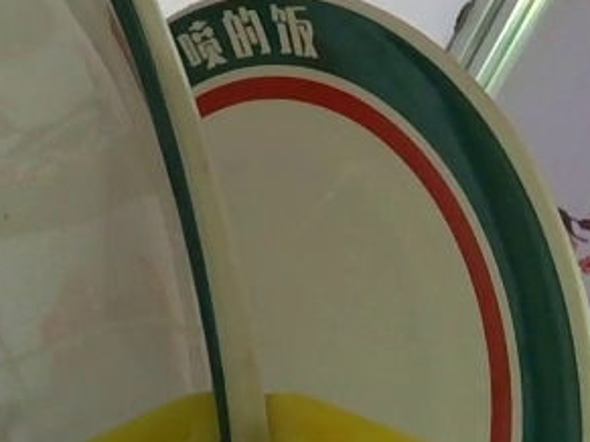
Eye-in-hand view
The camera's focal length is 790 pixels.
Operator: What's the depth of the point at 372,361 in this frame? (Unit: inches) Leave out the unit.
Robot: 7.4
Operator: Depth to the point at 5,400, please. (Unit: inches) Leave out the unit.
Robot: 7.4
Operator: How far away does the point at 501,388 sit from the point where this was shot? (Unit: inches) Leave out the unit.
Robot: 6.3
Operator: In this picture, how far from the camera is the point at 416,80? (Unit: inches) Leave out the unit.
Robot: 6.8
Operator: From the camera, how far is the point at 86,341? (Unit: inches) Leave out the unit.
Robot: 6.4
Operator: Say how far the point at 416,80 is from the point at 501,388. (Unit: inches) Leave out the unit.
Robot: 2.6
